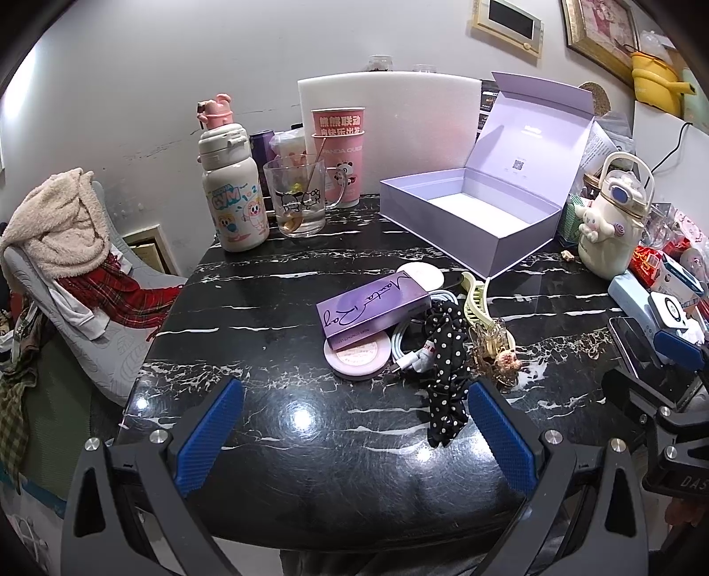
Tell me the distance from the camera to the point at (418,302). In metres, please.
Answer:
Roughly 0.215m.
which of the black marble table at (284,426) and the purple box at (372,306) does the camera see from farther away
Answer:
The purple box.
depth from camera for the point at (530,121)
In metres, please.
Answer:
Roughly 0.356m.
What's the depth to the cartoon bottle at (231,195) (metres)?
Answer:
Roughly 0.307m.
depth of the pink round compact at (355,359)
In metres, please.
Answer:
Roughly 0.211m.
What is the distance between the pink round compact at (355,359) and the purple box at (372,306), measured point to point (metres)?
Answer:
Roughly 0.045m.
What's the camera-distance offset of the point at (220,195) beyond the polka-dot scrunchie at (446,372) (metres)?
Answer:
Roughly 0.135m.
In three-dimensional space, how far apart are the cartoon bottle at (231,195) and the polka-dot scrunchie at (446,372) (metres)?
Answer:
Roughly 0.317m.
